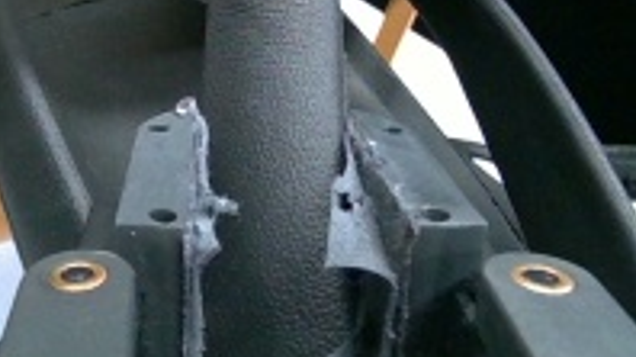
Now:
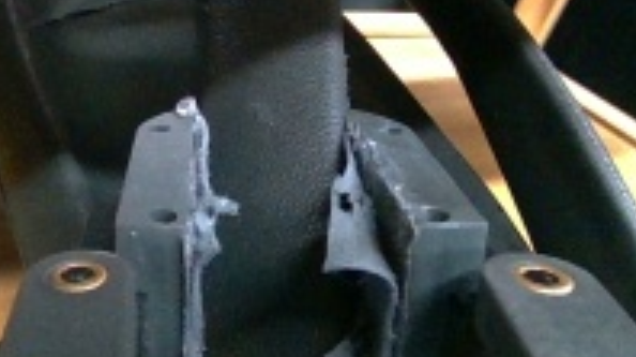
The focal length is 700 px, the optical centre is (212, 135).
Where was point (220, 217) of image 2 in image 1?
moved
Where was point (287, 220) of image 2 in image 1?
moved
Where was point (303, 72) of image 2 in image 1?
moved
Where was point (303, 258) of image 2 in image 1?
moved
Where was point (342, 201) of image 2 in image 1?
moved
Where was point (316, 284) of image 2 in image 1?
moved
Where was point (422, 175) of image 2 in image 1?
on the gripper
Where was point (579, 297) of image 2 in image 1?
on the gripper
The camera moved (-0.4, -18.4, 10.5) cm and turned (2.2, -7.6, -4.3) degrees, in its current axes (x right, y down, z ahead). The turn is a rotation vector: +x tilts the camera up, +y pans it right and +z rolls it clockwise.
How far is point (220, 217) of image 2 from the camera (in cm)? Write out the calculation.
In image 1: it moved, so can't triangulate
Estimated depth ≈ 9.5 cm
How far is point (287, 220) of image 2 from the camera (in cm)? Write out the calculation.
In image 1: it moved, so can't triangulate
Estimated depth ≈ 9.5 cm
